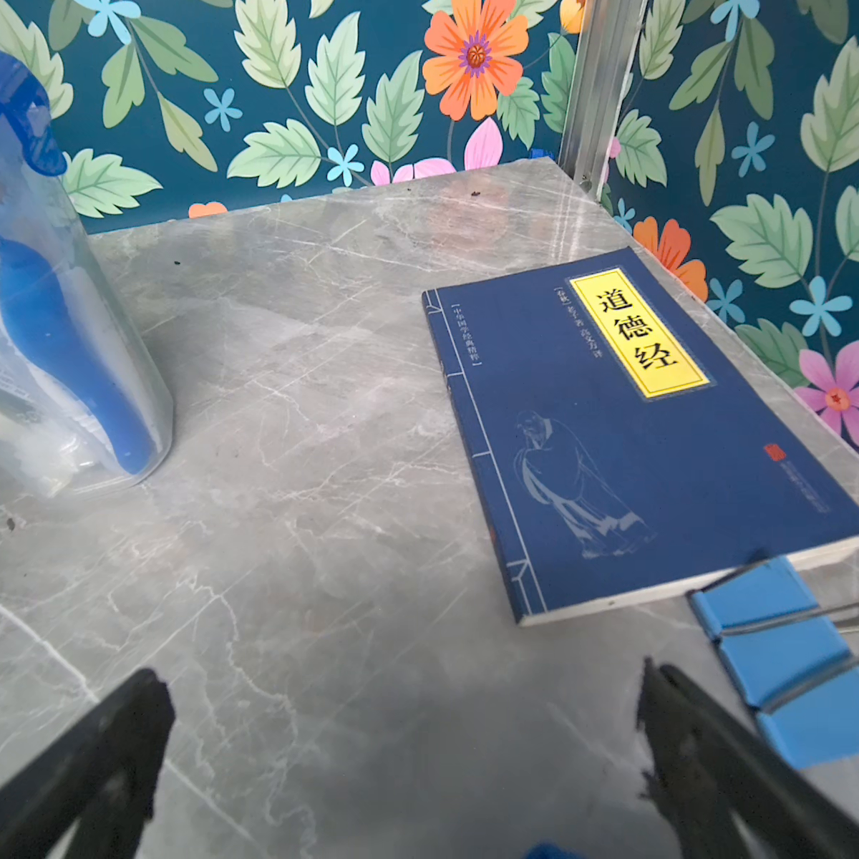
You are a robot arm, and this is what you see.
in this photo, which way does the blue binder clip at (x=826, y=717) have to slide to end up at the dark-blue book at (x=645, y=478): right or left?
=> left
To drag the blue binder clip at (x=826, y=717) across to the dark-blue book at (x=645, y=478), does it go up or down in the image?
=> up
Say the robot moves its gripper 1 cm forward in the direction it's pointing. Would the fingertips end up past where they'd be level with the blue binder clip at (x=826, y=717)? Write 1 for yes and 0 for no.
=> 0
